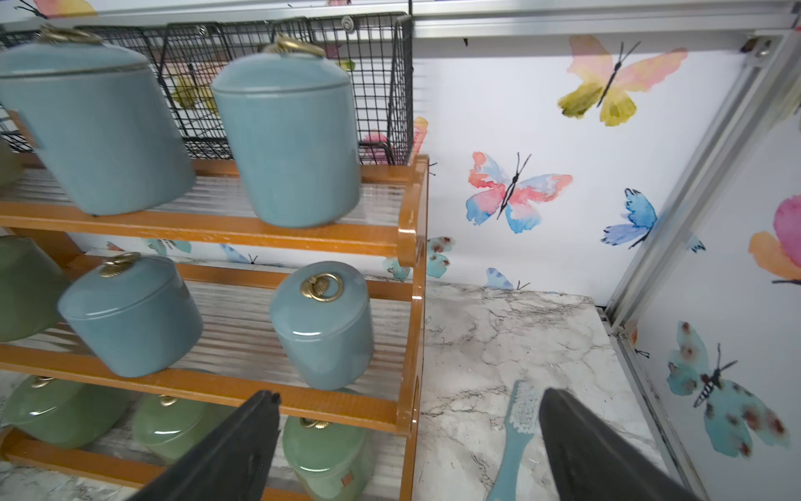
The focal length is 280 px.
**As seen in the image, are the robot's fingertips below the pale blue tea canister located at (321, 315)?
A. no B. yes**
B

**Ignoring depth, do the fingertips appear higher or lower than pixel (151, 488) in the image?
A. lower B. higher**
B

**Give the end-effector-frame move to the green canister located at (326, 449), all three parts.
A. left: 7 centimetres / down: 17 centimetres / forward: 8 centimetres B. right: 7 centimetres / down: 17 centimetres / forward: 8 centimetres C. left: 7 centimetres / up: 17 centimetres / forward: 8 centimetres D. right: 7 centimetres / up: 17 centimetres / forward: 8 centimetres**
A

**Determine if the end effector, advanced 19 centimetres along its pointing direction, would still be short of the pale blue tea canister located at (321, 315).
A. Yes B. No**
B

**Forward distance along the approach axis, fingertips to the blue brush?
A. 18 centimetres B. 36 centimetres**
A

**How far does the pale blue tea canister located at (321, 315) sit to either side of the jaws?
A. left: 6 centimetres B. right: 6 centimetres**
A

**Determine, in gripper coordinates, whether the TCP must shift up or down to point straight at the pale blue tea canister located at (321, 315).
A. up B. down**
B

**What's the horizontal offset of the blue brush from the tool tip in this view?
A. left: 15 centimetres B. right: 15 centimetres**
B

